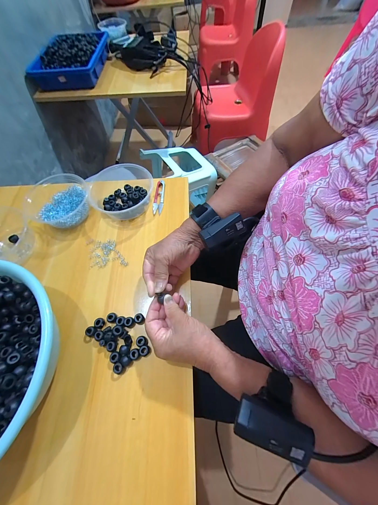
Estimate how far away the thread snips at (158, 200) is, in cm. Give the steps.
Opposite edges: (162, 180), (158, 214)
Physical span ≈ 8.5 cm
Span in the image = √((162 - 158)² + (214 - 180)²) = 34 px
Focal length ≈ 190 px
Distance = focal length · physical span / span in the image = 190 · 8.5 / 34 = 47.5 cm
